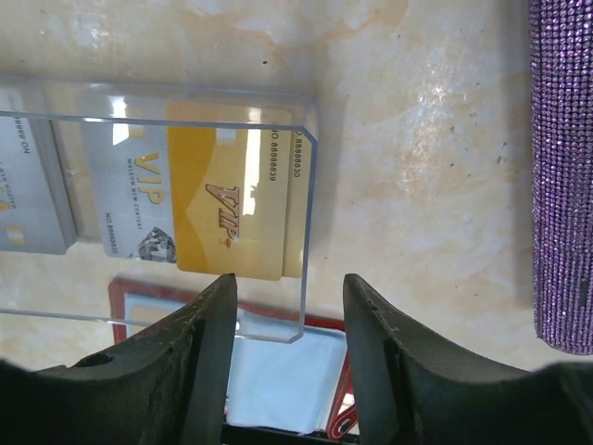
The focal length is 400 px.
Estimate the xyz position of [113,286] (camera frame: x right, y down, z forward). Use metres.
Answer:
(-0.113, 0.040, 0.248)

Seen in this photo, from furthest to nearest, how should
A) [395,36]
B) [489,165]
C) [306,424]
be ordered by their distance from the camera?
[306,424], [489,165], [395,36]

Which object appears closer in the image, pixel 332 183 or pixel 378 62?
pixel 378 62

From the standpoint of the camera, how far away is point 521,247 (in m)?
0.214

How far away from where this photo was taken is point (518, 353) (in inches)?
9.78

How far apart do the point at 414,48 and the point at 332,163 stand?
0.063 meters

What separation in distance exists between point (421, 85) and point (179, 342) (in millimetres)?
154

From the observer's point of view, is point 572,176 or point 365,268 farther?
point 365,268

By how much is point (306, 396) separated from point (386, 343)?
0.206 meters

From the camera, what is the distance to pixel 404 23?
17.0 centimetres

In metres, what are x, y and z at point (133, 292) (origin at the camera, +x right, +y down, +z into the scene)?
(-0.099, 0.043, 0.244)

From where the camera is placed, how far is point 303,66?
0.594 ft

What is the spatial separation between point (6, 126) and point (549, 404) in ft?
0.751

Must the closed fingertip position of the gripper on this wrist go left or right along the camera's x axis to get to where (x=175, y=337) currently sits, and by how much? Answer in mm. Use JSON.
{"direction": "left", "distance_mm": 23}

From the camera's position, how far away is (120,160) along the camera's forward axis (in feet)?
0.630

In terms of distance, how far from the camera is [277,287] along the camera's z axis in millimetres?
239

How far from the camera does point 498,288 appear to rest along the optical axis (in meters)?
0.227

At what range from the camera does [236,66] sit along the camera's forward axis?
183 millimetres

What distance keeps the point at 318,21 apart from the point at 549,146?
11.2cm

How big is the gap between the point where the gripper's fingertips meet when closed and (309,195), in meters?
0.057

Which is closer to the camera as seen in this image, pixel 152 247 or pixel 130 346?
pixel 130 346

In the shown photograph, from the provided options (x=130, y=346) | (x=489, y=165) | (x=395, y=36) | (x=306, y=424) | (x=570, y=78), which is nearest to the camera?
(x=130, y=346)

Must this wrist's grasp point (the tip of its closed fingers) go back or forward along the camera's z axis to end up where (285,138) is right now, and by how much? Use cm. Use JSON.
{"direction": "forward", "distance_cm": 2.6}

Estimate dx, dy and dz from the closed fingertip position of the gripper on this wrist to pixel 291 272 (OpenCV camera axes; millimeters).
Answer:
(0, 5, 62)

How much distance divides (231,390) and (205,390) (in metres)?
0.193

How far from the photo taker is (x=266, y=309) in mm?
247

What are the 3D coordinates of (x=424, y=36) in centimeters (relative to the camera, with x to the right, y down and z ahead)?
(5.5, -8.0, 17.2)
